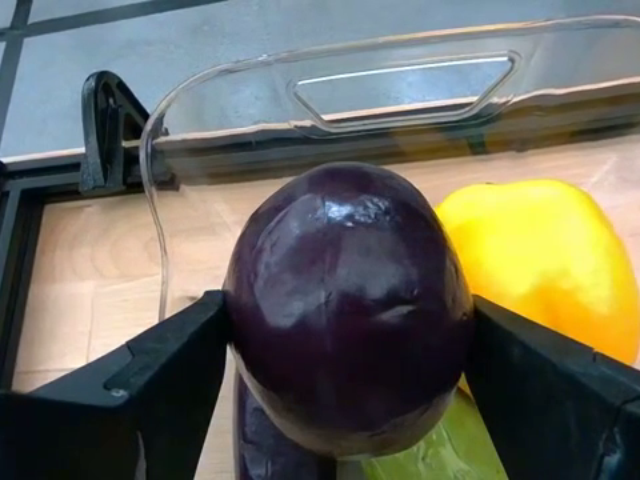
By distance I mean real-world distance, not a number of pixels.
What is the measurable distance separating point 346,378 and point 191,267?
0.17 meters

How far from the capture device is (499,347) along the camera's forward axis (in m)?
0.09

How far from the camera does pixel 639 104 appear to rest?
0.24 m

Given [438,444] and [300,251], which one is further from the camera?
[438,444]

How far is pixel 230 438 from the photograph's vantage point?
20.2 cm

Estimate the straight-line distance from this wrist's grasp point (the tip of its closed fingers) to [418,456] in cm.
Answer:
7.9

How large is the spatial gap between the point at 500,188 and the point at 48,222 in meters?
0.25

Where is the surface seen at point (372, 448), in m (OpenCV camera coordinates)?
(0.012, 0.048, 0.098)

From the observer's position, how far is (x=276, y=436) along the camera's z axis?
167mm

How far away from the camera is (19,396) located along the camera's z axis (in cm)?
3.9

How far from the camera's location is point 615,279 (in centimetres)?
13.8

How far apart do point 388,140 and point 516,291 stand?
0.416ft

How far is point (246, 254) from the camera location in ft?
0.33

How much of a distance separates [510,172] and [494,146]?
1.8 cm

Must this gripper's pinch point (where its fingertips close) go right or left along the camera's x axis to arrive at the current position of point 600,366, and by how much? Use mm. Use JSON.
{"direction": "right", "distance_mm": 40}

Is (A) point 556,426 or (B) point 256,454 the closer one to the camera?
(A) point 556,426

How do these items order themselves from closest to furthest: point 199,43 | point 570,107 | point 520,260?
point 520,260 → point 570,107 → point 199,43

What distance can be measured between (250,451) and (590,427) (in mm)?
135

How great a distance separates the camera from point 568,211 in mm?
149

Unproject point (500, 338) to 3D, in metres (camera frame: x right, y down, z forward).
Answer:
(0.035, 0.019, 0.086)

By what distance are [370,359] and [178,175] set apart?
20.4 centimetres

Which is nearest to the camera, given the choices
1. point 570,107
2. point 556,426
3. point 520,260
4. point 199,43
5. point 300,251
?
point 556,426

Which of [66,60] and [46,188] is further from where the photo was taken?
[66,60]

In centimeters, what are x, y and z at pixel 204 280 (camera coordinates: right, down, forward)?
(-6.3, 2.2, 23.3)

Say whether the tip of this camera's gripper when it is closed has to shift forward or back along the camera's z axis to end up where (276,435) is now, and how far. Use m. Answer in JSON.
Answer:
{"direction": "forward", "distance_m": 0.057}

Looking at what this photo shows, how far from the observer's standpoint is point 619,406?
5.9cm

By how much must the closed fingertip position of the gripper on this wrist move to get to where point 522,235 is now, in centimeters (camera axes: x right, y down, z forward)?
(6.4, -2.2, 4.0)
